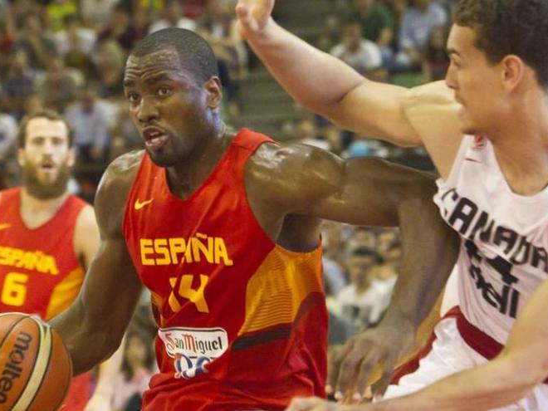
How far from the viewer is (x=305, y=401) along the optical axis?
3375 mm

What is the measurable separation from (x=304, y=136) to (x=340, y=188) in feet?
27.0

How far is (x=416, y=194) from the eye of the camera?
401 cm

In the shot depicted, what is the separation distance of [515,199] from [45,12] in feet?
42.9

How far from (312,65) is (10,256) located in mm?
2825

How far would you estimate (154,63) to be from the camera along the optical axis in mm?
4135

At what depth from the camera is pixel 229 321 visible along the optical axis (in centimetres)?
425

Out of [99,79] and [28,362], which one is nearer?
[28,362]

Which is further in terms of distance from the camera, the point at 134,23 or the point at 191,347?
the point at 134,23

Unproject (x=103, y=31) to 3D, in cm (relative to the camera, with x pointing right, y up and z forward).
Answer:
(-222, 226, 1554)

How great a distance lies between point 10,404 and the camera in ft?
13.6

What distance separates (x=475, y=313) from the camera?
416 centimetres

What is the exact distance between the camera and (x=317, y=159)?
4.15 meters

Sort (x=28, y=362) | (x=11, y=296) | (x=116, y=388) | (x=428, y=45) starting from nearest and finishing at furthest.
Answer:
1. (x=28, y=362)
2. (x=11, y=296)
3. (x=116, y=388)
4. (x=428, y=45)

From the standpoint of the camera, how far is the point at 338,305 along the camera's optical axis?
9.84m

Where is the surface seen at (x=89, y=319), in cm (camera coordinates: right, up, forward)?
(-72, -45, 468)

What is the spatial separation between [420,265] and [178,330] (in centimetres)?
97

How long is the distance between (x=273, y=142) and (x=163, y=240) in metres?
0.53

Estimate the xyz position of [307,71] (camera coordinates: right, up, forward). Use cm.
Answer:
(12, 49, 437)

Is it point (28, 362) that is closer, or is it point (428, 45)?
point (28, 362)

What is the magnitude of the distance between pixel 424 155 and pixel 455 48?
708 centimetres

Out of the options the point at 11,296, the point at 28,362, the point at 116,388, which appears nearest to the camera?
the point at 28,362

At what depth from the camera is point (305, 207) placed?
4.11 m
